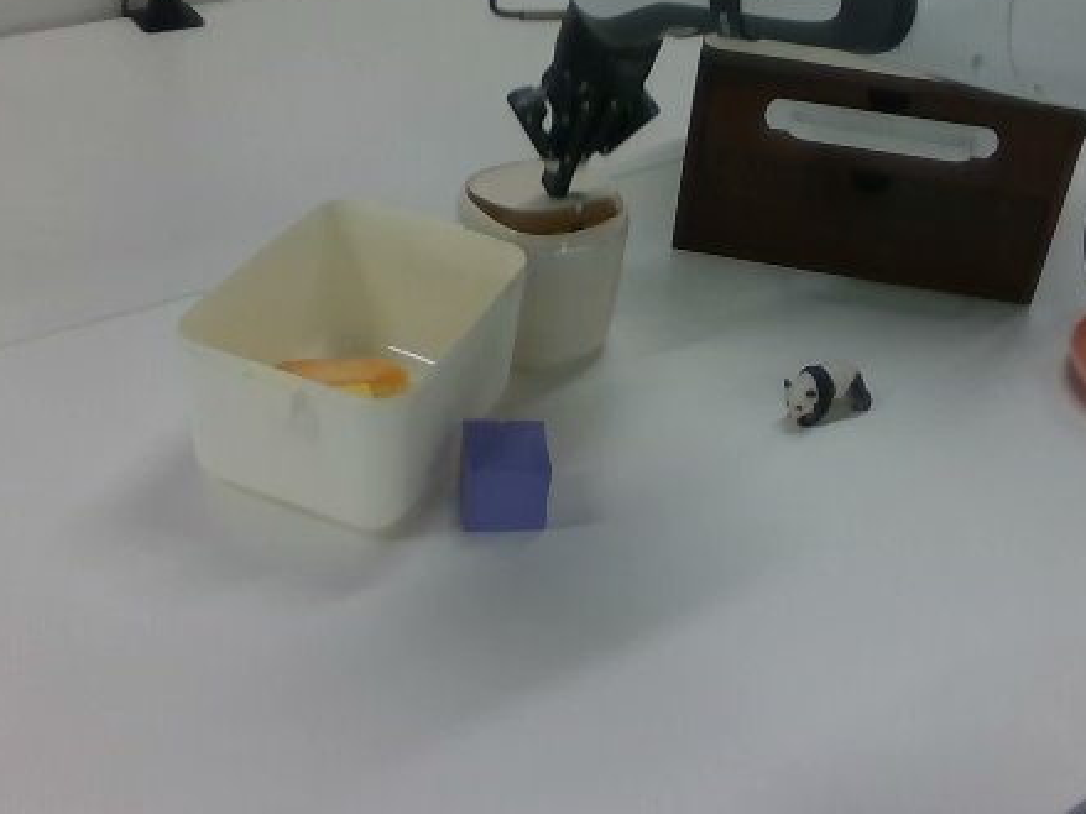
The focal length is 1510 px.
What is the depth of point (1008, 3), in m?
0.748
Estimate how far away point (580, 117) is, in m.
1.136
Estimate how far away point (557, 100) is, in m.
1.121
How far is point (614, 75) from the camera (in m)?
1.089
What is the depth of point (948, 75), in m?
0.798
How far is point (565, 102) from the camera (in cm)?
112.6
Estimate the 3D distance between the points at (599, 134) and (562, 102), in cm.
4.9
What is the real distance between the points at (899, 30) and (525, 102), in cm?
39.4
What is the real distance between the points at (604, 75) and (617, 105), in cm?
5.3
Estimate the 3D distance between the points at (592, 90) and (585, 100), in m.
0.013
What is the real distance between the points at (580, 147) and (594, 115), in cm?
3.3
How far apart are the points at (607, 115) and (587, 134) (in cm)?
2.5
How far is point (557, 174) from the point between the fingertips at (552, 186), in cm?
2.3
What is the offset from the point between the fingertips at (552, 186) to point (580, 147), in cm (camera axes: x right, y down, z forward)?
2.2, -2.7, -3.8
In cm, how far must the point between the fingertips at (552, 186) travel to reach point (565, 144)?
5.8
